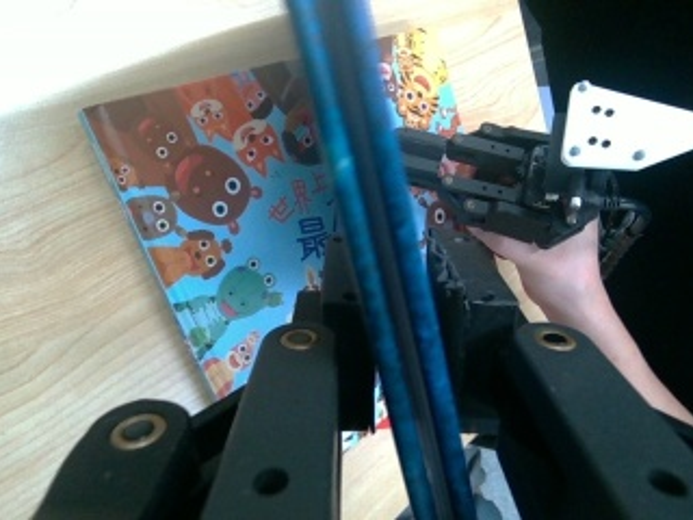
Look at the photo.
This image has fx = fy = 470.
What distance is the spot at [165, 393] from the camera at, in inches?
10.9 in from the camera.
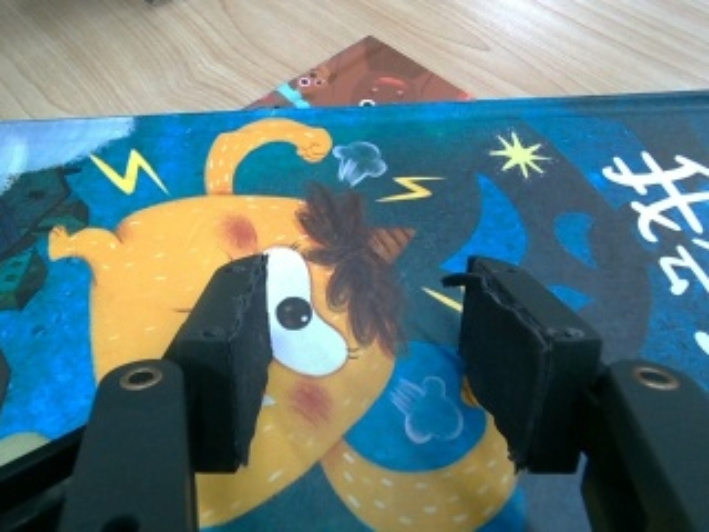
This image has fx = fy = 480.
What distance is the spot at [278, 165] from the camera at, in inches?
5.4 in from the camera.
